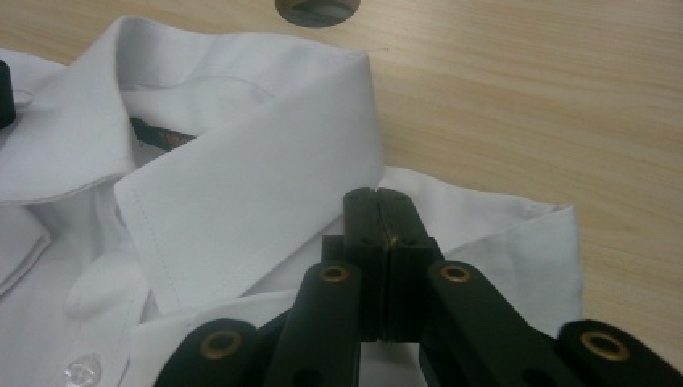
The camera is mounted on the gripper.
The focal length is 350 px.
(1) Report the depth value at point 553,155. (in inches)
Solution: 6.2 inches
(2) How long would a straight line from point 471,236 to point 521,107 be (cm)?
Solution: 8.6 centimeters
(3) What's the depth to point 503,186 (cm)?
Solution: 15.1 centimeters
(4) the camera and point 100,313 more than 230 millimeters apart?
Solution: Nope
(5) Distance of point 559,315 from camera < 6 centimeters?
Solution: Nope
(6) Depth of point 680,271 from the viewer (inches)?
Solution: 5.3 inches
